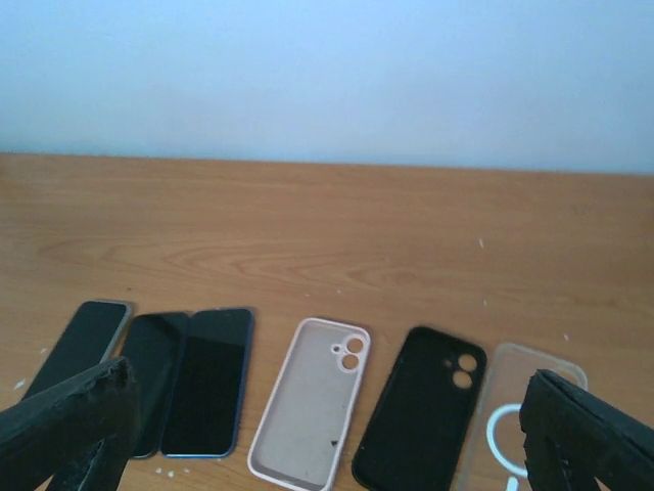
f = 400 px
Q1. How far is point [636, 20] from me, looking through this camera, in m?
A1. Approx. 0.377 meters.

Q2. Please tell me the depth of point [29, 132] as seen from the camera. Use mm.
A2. Approx. 708 millimeters.

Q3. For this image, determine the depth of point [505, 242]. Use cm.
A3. Approx. 45.3 centimeters.

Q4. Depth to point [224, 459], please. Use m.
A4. Approx. 0.348 meters.

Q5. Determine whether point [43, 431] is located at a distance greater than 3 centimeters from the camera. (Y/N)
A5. Y.

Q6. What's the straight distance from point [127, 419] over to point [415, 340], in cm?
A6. Approx. 33.2 centimeters.

